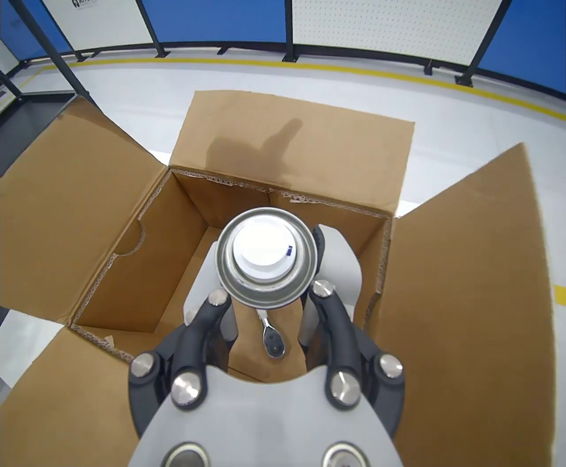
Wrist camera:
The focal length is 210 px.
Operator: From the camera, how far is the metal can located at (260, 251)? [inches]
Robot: Around 3.4 inches.
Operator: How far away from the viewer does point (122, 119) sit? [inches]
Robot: Around 57.1 inches.
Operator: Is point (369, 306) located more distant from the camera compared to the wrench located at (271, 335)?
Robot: No.
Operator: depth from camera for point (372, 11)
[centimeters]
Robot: Around 146.1 centimeters.
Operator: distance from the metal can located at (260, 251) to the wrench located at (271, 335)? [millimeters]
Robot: Around 276 millimeters.
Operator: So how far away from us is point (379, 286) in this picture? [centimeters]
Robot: Around 21.4 centimeters.
